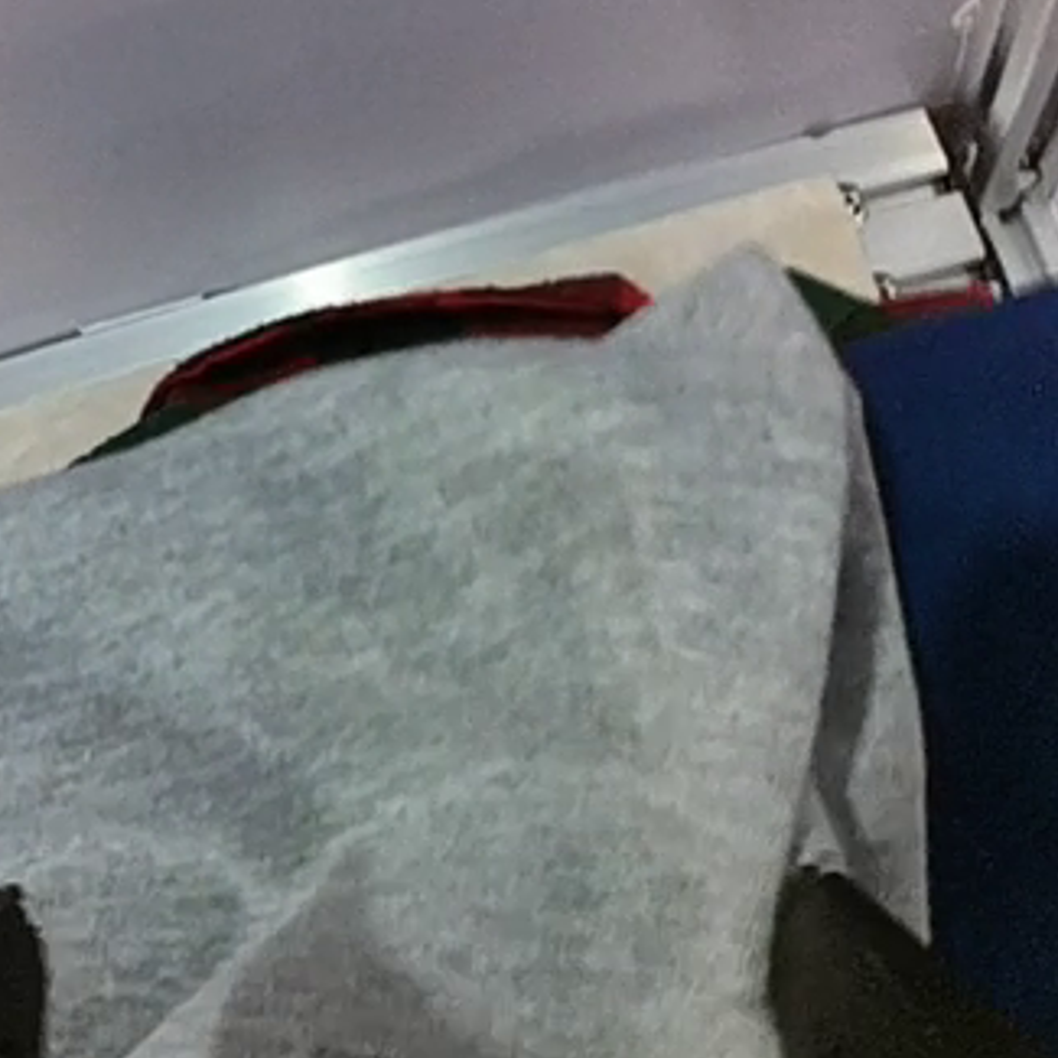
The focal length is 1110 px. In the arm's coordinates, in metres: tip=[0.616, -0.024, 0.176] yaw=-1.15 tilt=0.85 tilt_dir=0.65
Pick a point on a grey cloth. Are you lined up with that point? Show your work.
Grey cloth: pixel (398, 724)
Going straight down, the gripper lands at: (472, 923)
Gap right in the image ≈ -0.010 m
Gap up in the image ≈ 0.025 m
Image right, in the arm's axes = (cos(yaw), sin(yaw)) = (cos(-1.15), sin(-1.15)) = (0.408, -0.913)
Image up, in the arm's axes = (-sin(yaw), cos(yaw)) = (0.913, 0.408)
Move = gap right × image right + gap up × image up = -0.010 × (0.408, -0.913) + 0.025 × (0.913, 0.408) = (0.019, 0.019) m
New position = tip + move = (0.616, -0.024) + (0.019, 0.019) = (0.635, -0.005) m
Length of the move = √(0.019² + 0.019²) = 0.027 m
Lined up (within 0.02 m)? 0.027 ≥ 0.02, so no
